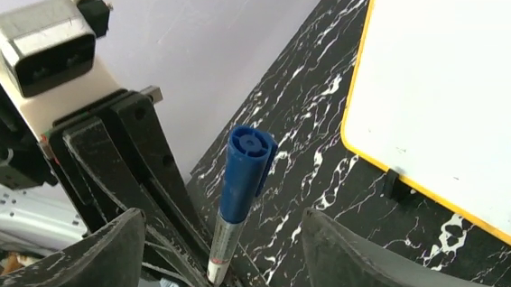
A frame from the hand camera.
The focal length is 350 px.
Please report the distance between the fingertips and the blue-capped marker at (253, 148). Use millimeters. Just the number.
61
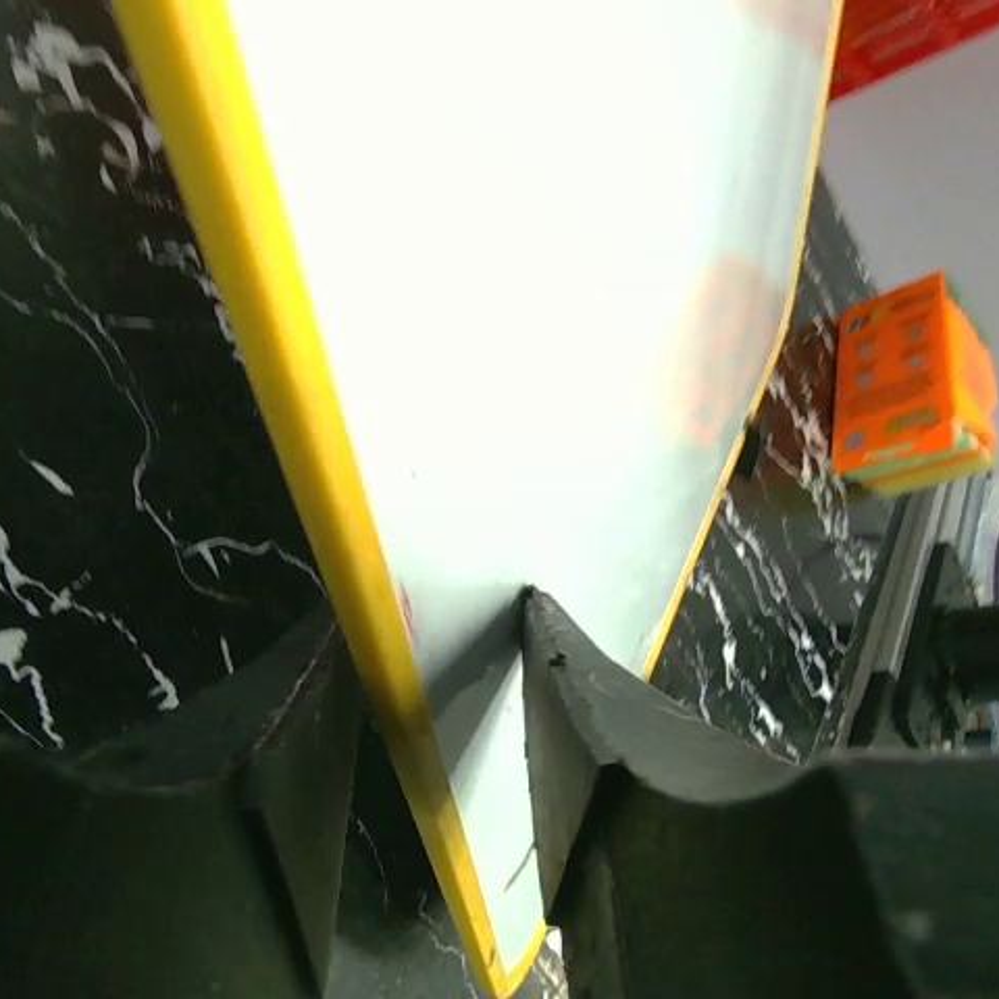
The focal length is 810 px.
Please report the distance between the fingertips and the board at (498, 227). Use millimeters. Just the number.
70
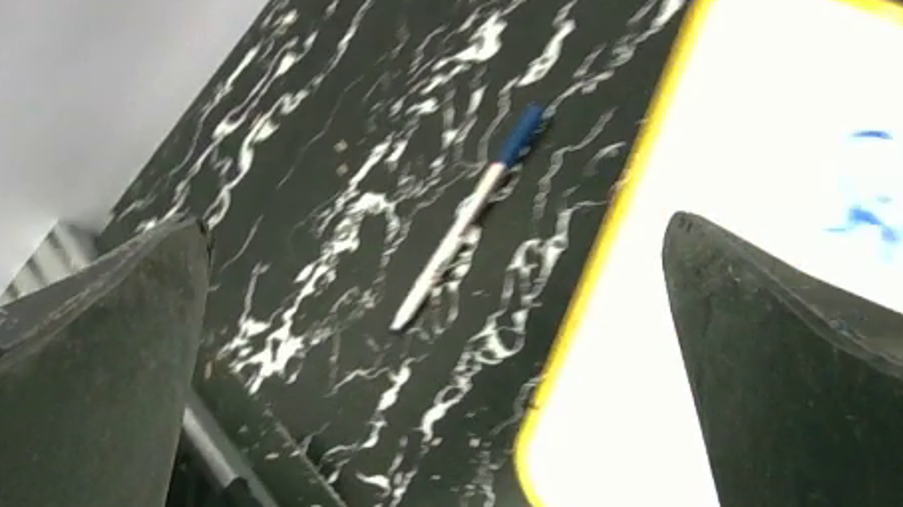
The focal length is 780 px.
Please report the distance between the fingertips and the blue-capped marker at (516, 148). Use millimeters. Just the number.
350
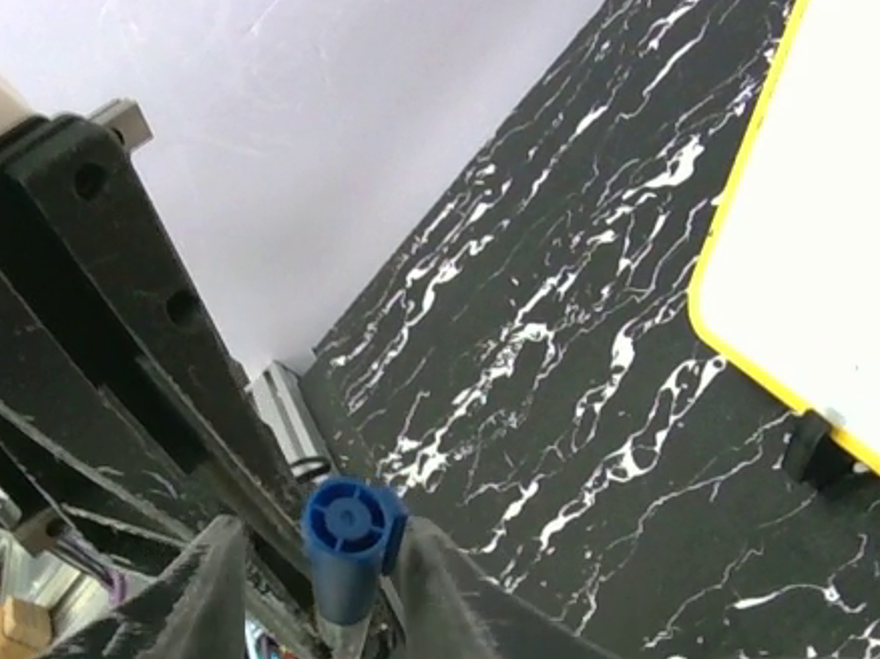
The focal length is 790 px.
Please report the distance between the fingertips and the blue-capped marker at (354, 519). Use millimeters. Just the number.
27
